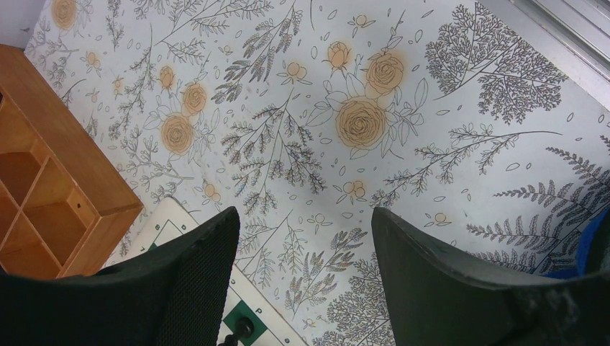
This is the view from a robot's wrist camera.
Input: Please compute the straight-line distance between the point at (360, 182) and the point at (58, 41). [mm] Answer in JSON.
Output: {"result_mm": 376}
Input: Estimate how far from the lens the point at (360, 182) is. [mm] Answer in JSON.
Output: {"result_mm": 247}
Input: Checking: how far is the point at (138, 87) from my camera right now, in mm? Answer in JSON.
Output: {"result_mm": 316}
Input: Roughly how far is the point at (138, 87) from the point at (262, 93) in the actual scene, in mm? Answer in JSON.
Output: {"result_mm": 144}
Input: Work out which of the point at (270, 230) and the point at (58, 41) is closer to the camera. Answer in JSON.
Output: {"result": "point at (270, 230)"}
Input: What is the true 3D distance from the point at (270, 230) to the point at (266, 42), in mm? Answer in JSON.
Output: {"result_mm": 162}
Input: What depth does the camera see the point at (440, 161) at, in mm? Answer in JSON.
Output: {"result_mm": 225}
